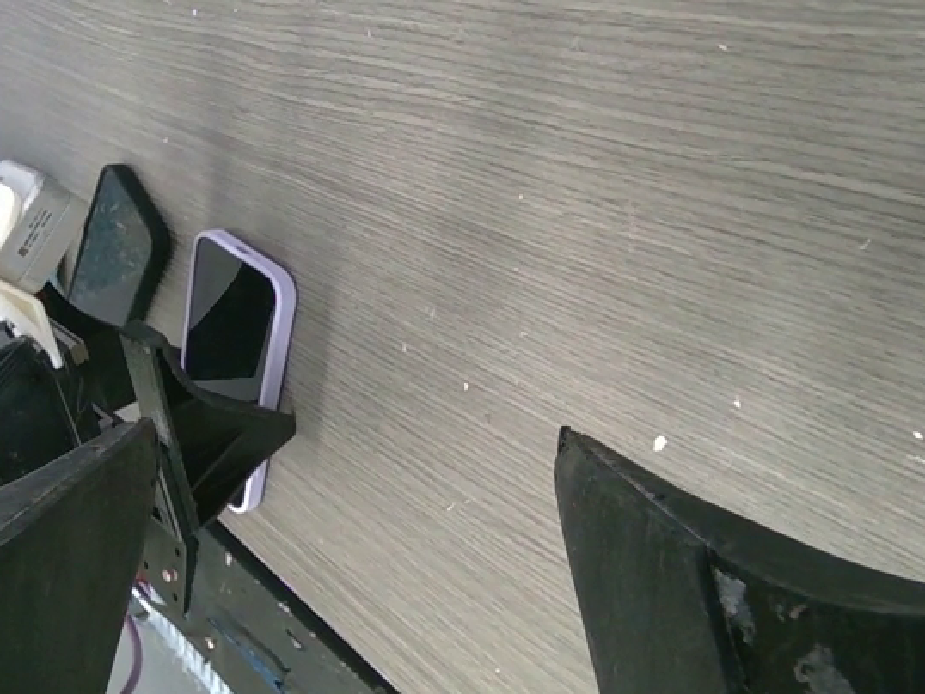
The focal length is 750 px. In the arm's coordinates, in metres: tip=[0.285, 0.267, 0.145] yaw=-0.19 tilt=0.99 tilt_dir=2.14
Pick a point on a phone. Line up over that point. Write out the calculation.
Phone: at (238, 289)
Going straight down, the gripper lands at: (657, 348)
Error right in the picture ≈ -0.221 m
Error up in the picture ≈ -0.003 m
Picture right, in the arm's axes = (cos(yaw), sin(yaw)) = (cos(-0.19), sin(-0.19)) = (0.982, -0.189)
Picture up, in the arm's axes = (-sin(yaw), cos(yaw)) = (0.189, 0.982)
Move = error right × picture right + error up × picture up = -0.221 × (0.982, -0.189) + (-0.003) × (0.189, 0.982) = (-0.218, 0.039) m
New position = tip + move = (0.285, 0.267) + (-0.218, 0.039) = (0.067, 0.306) m
Distance to move = √((-0.218)² + 0.039²) = 0.221 m
Lined up to begin with (within 0.02 m)? 0.221 ≥ 0.02, so no
